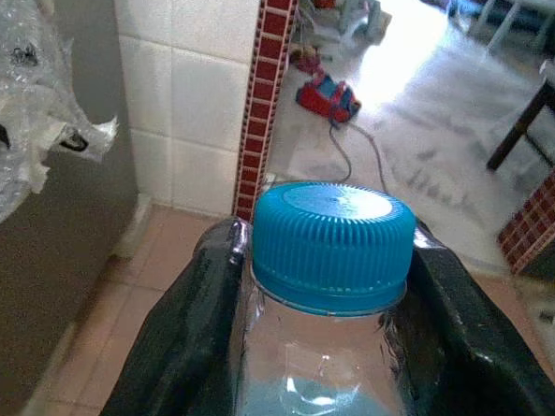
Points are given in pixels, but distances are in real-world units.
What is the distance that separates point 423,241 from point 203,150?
917mm

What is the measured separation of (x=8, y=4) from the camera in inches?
13.97

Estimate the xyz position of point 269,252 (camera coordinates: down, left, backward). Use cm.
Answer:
(0.8, 0.2, -6.7)

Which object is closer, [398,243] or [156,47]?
[398,243]

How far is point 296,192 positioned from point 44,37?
0.510 m

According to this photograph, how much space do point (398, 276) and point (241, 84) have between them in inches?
32.46

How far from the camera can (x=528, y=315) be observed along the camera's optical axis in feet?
3.446

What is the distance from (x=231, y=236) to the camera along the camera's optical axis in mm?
76

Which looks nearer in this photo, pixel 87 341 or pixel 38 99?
pixel 38 99

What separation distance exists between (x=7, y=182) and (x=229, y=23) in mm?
532

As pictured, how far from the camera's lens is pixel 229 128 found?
35.67 inches

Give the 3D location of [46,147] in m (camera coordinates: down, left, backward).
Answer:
(-0.067, 0.254, -0.414)

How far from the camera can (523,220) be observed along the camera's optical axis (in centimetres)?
115.1

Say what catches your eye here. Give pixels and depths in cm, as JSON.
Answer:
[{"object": "blue ribbed screw cap", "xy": [332, 245], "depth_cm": 6.1}]

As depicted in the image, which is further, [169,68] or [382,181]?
[382,181]

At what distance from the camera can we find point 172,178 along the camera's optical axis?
1017 mm

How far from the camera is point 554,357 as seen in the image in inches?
37.89

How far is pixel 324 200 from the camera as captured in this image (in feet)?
0.229
